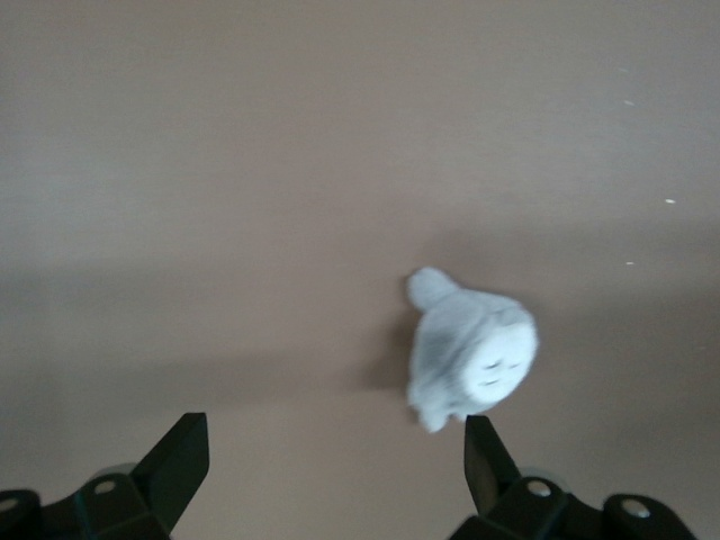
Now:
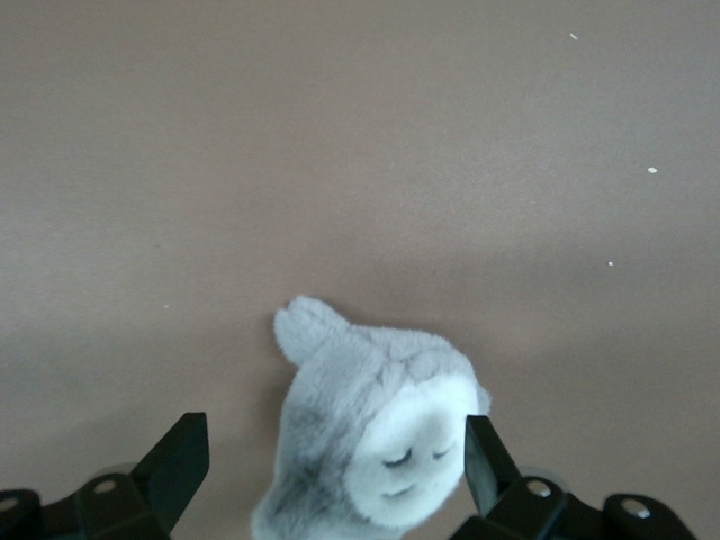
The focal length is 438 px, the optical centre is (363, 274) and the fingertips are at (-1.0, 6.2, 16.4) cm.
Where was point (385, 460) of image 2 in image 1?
[483, 365]
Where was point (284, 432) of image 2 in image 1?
[422, 347]
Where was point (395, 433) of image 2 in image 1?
[490, 352]
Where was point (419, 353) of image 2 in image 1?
[505, 309]
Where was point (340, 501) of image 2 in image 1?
[458, 383]
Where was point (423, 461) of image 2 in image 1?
[505, 368]
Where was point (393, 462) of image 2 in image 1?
[487, 367]
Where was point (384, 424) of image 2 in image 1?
[484, 346]
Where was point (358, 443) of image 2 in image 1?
[470, 354]
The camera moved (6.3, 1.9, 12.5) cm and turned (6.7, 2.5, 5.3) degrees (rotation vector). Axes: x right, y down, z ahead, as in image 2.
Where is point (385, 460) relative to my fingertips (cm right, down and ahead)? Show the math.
In image 1: (483, 365)
Lens distortion: small
Corrected for the turn = (483, 365) rotated by (-6.7, -2.5, -5.3) degrees = (476, 408)
Disparity in x = 476 - 385 = 91 px
Pixels from centre = 476 - 363 = 113 px
Depth = (focal length × move right - pixels from centre × move ahead) / disparity = (438 × 6.3 - 113 × 12.5) / 91 = (2759.4 - 1412.5) / 91 = 1346.9 / 91 = 14.8 cm
Right of the camera = (x - centre x) × depth / focal length = (385 - 363) × 14.8 / 438 = 0.7 cm
Down from the camera = (y - centre y) × depth / focal length = (460 - 274) × 14.8 / 438 = 6.3 cm
From the fingertips = (right, down, depth) - fingertips = (0.7, 6.3, 14.8) - (-1.0, 6.2, 16.4) = (1.7, 0.1, -1.6) cm
If I closed now, would that point be between the fingertips? yes
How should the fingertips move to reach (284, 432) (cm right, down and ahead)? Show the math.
In image 1: (422, 347)
Lens distortion: small
Corrected for the turn = (422, 347) rotated by (-6.7, -2.5, -5.3) degrees = (413, 395)
Disparity in x = 413 - 284 = 129 px
Pixels from centre = 413 - 363 = 50 px
Depth = (focal length × move right - pixels from centre × move ahead) / disparity = (438 × 6.3 - 50 × 12.5) / 129 = (2759.4 - 625) / 129 = 2134.4 / 129 = 16.5 cm
Right of the camera = (x - centre x) × depth / focal length = (284 - 363) × 16.5 / 438 = -3.0 cm
Down from the camera = (y - centre y) × depth / focal length = (432 - 274) × 16.5 / 438 = 6.0 cm
From the fingertips = (right, down, depth) - fingertips = (-3.0, 6.0, 16.5) - (-1.0, 6.2, 16.4) = (-2.0, -0.2, 0.1) cm
If I closed now, would that point be between the fingertips? yes
